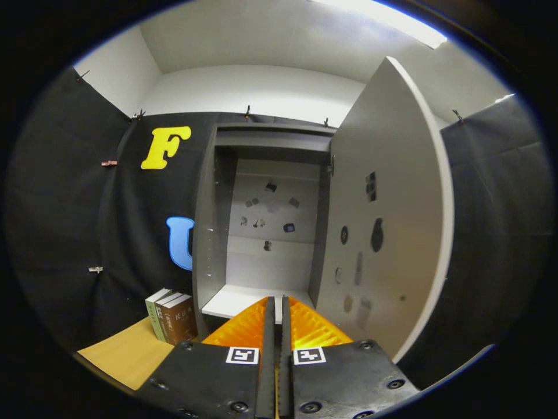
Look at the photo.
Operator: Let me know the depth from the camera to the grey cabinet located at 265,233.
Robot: 29.2in.
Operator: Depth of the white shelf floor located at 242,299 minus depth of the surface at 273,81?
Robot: -19.6in.
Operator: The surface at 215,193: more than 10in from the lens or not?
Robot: Yes.
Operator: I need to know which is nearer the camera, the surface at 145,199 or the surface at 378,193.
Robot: The surface at 378,193.
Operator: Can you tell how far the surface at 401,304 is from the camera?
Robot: 5.8in.
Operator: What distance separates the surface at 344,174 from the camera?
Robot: 15.7in.
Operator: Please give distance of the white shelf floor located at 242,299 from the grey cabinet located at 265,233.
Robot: 11.9in.
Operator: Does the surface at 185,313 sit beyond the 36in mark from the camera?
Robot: No.
